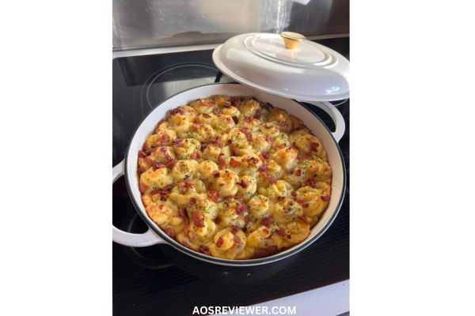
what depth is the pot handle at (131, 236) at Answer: 75.2 centimeters
